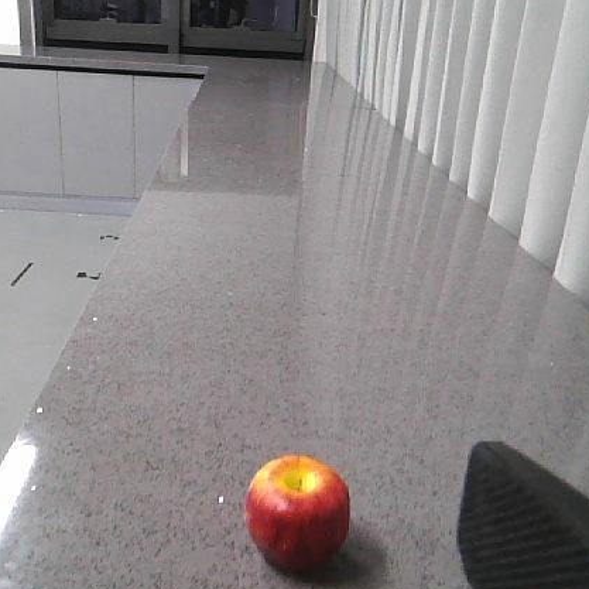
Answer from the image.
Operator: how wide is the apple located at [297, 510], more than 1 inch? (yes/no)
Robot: yes
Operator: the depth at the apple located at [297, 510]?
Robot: 17.9 inches
